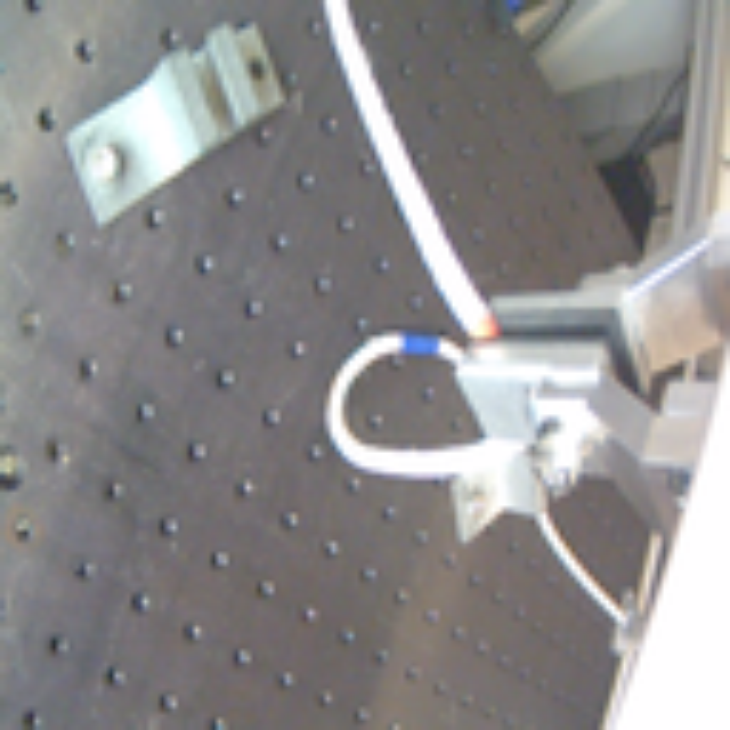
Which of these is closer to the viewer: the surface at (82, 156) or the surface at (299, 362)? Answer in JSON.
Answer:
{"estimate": "surface at (82, 156)"}
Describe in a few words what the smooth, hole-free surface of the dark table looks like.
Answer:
It isn't hole-free; it's dotted with holes.
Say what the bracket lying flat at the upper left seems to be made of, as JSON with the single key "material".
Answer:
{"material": "metal"}
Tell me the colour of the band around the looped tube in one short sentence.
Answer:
The band is blue.
